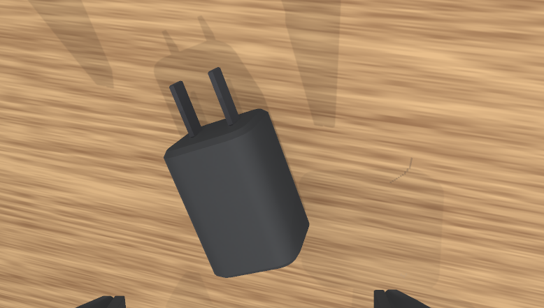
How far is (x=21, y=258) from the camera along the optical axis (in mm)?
196

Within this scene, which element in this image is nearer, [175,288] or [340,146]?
[340,146]

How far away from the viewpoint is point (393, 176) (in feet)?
0.480

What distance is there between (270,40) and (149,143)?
0.182ft

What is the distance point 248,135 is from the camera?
12.6cm

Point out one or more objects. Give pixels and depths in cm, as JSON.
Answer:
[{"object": "charger", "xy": [236, 186], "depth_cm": 12.8}]

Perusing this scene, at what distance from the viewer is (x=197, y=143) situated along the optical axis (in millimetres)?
128

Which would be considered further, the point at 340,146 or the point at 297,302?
the point at 297,302

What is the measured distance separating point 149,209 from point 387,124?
0.292ft

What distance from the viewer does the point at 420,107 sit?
0.137 metres

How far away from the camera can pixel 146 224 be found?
0.175 metres

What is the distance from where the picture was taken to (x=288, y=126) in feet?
0.488

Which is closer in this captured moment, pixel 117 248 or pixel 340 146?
pixel 340 146

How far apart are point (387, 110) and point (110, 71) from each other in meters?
0.090

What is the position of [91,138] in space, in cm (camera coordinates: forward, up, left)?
(16.8, 0.5, 6.4)

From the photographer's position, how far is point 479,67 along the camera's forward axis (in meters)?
0.130

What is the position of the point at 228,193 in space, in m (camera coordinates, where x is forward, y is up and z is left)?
(0.130, -0.011, 0.012)
